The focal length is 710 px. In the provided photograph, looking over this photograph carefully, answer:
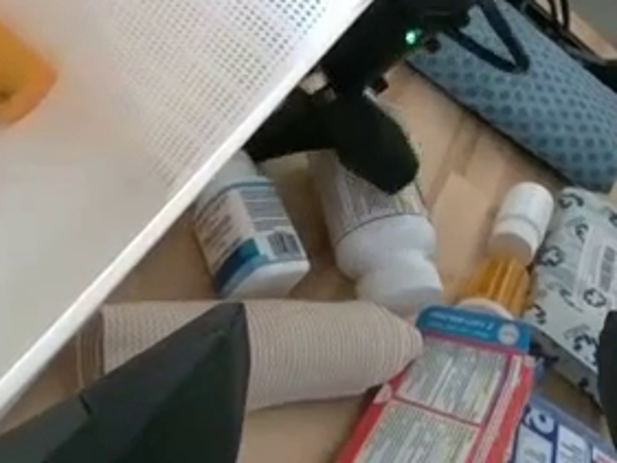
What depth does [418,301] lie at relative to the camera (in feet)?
1.407

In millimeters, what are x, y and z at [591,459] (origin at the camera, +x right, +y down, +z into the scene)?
(178, 144, 438)

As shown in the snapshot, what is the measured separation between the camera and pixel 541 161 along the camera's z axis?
2.166 ft

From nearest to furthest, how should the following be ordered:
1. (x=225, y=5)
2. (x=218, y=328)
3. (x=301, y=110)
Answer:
(x=218, y=328) < (x=225, y=5) < (x=301, y=110)

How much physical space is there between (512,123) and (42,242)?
1.408ft

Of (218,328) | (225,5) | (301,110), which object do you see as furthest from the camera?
(301,110)

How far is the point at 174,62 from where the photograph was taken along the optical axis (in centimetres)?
36.1

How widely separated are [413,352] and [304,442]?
0.270 ft

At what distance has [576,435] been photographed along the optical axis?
1.448ft

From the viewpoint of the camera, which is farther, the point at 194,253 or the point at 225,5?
the point at 194,253

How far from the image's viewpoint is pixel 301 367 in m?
0.362

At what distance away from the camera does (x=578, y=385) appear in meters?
0.519

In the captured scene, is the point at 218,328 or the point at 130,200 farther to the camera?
the point at 130,200

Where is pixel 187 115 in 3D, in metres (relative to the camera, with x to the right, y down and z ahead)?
(-0.063, -0.061, 0.377)

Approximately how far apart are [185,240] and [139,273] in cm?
3.6

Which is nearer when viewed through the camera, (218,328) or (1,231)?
(218,328)

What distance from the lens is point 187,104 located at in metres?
0.372

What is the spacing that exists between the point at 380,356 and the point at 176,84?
181mm

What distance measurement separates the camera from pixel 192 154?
0.390 m

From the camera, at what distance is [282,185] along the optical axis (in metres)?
0.475

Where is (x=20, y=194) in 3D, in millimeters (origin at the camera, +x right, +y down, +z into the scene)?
(-143, -19, 365)

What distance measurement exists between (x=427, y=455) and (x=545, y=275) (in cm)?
21.4

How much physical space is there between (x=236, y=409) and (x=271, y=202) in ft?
0.976
